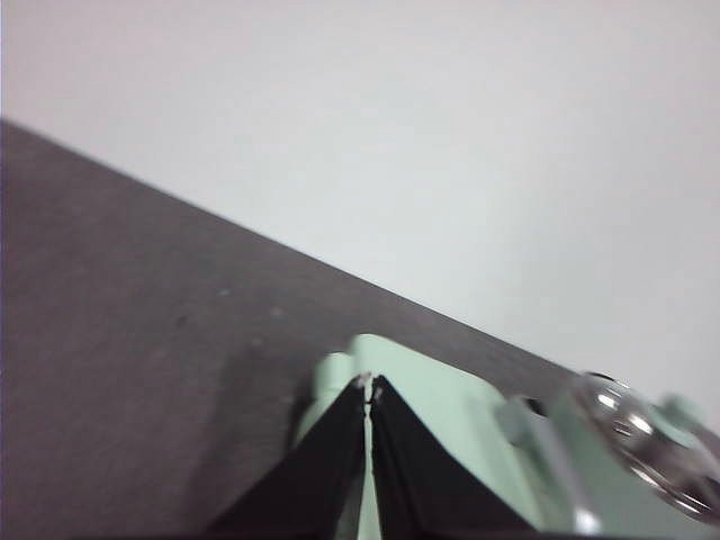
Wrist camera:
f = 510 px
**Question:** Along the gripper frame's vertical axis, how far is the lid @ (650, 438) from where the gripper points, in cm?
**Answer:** Down: 21 centimetres

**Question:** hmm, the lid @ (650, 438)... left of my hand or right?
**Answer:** Right

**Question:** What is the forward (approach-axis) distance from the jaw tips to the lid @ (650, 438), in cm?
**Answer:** 25 centimetres

